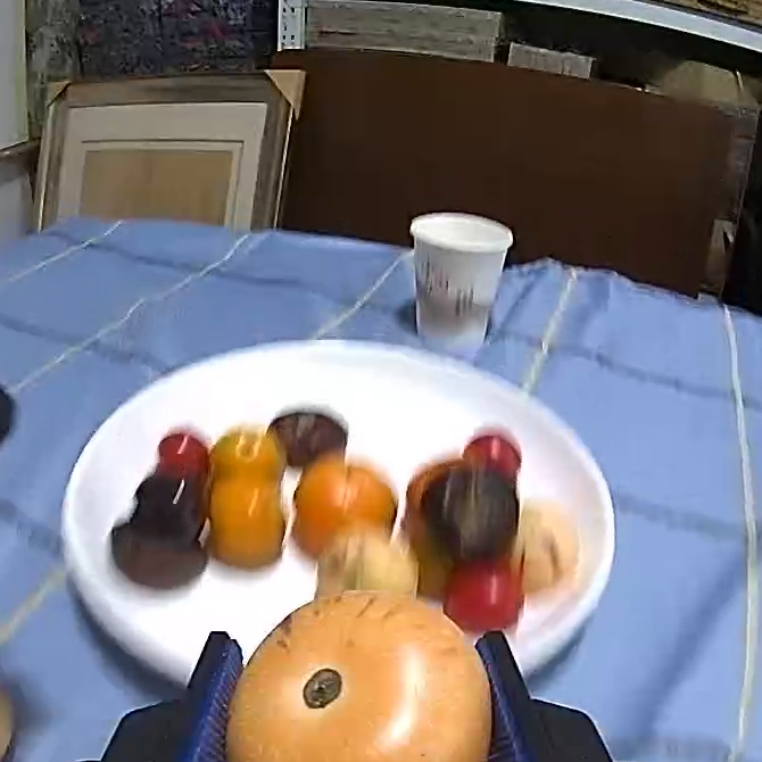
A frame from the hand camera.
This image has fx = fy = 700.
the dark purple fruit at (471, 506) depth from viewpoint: 11 inches.
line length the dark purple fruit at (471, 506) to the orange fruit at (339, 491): 2 inches.
